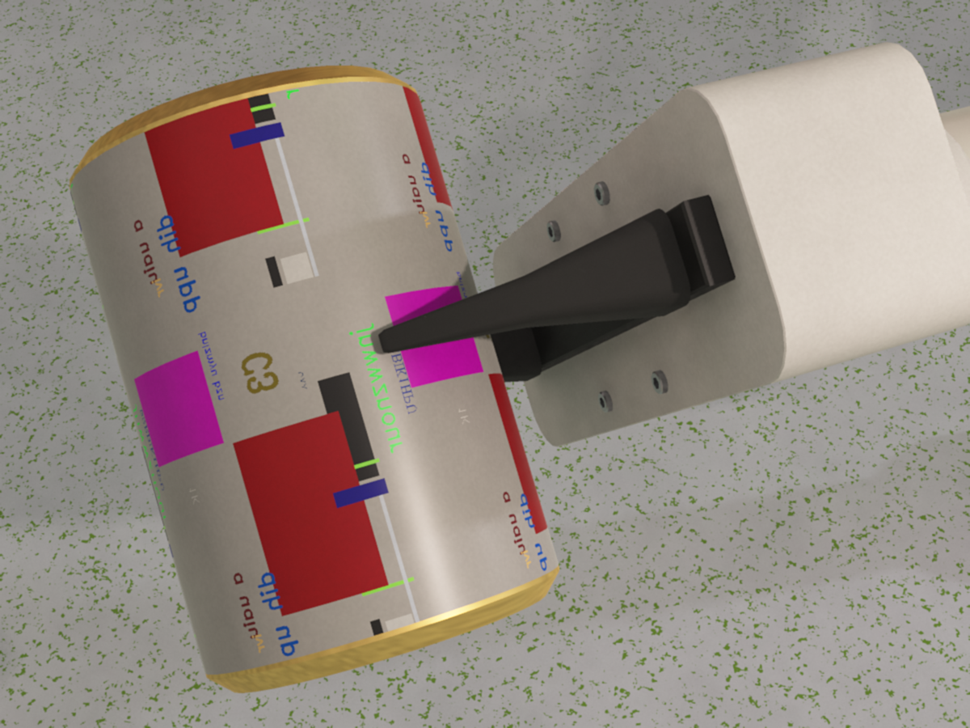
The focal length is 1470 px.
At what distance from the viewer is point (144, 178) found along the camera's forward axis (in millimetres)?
271

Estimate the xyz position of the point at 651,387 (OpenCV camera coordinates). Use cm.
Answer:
(3.5, 0.5, 30.8)

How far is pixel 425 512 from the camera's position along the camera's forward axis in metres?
0.266

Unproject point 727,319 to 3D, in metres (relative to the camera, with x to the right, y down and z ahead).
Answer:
(0.044, -0.008, 0.266)

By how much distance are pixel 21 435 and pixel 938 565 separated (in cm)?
40.0

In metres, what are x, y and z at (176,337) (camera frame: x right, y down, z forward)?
(-0.057, -0.005, 0.270)

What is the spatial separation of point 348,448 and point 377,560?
0.81 inches

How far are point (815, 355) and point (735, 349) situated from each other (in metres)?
0.018

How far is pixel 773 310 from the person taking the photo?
0.249 metres

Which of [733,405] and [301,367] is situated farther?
[733,405]

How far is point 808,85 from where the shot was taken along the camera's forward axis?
0.841 ft

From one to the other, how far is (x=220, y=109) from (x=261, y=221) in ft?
0.072

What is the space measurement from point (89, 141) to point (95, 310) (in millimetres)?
136

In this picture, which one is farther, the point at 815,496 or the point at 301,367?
the point at 815,496

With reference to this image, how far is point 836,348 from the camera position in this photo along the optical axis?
0.832ft

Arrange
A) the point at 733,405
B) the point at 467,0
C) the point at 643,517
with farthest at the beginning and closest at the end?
the point at 467,0 → the point at 733,405 → the point at 643,517

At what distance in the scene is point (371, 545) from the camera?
262mm

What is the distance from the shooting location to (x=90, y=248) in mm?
288

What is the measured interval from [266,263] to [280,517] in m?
0.046

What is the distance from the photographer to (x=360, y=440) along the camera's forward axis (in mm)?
264

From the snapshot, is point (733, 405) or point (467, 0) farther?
point (467, 0)

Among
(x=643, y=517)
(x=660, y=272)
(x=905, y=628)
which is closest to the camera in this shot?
(x=660, y=272)

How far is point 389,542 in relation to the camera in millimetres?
263
